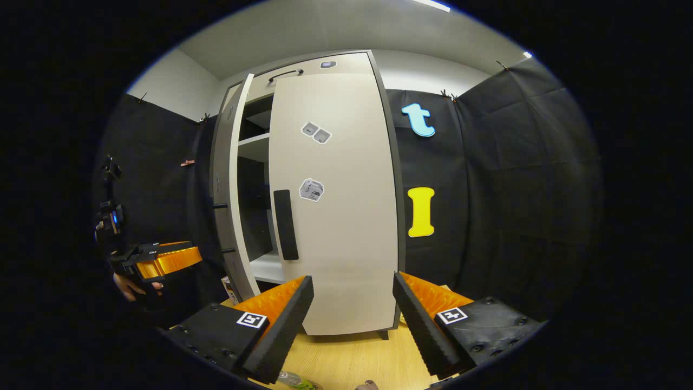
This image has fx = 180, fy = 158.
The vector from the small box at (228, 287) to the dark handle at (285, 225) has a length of 0.38 meters.
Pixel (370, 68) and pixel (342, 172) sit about 0.36 meters from each other.
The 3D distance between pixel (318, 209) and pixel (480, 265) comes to 1.03 meters.
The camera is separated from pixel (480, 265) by 0.74 meters.
